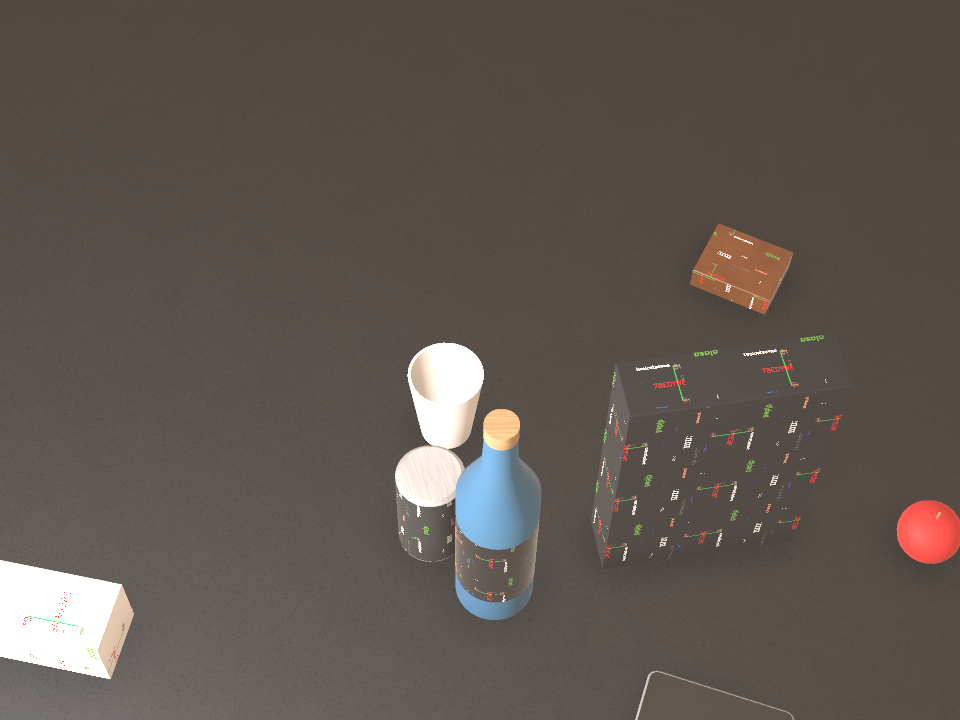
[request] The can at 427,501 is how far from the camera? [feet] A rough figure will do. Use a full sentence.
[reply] The can at 427,501 has a depth from the camera of 5 ft.
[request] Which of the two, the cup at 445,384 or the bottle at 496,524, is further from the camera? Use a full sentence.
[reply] Of the cup at 445,384 and the bottle at 496,524, the more remote from the camera is the cup.
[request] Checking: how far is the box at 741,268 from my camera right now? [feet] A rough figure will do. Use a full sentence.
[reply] The box at 741,268 sits 6 ft from the camera.
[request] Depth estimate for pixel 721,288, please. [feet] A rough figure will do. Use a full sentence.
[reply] The distance between the lens and pixel 721,288 is 6 ft.
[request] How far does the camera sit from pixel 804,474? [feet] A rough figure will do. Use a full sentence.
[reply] From the viewpoint of this photo, pixel 804,474 is 5 ft away.
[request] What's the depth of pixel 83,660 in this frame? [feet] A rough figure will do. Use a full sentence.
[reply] Pixel 83,660 is at a depth of 5 ft.
